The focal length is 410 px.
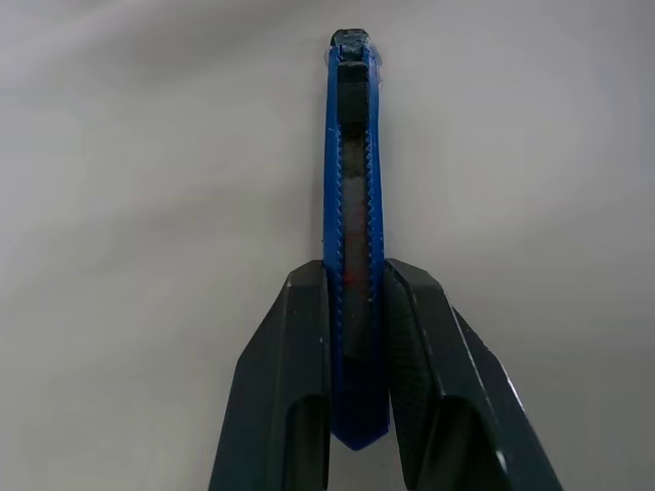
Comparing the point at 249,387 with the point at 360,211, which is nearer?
the point at 249,387

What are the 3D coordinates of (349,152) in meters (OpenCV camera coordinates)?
(0.006, -0.025, 0.108)

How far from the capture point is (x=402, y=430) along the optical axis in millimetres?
72

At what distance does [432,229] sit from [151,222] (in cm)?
7.6

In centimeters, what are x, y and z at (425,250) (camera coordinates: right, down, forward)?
(2.4, 0.1, 9.9)

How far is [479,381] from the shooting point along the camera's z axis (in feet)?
0.20

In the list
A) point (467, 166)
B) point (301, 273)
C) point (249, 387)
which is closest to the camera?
point (249, 387)

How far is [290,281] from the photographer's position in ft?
0.27

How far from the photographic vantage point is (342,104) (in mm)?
113

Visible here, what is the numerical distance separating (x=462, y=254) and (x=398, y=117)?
0.05 meters

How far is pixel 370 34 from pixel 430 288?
9.8cm

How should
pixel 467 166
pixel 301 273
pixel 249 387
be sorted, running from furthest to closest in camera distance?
pixel 467 166
pixel 301 273
pixel 249 387

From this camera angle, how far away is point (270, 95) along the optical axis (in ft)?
0.42

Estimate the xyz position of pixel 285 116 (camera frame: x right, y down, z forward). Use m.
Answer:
(-0.013, -0.040, 0.123)

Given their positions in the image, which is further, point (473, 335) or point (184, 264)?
point (184, 264)

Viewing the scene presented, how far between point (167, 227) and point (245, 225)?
0.074ft

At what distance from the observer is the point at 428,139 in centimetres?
11.4

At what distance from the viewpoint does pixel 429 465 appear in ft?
0.21

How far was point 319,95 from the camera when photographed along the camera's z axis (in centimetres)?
12.5

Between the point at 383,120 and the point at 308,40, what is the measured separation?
0.143 feet

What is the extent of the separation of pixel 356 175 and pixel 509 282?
1.80 inches

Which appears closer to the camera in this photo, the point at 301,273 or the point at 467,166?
the point at 301,273

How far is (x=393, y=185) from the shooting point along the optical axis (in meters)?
0.11
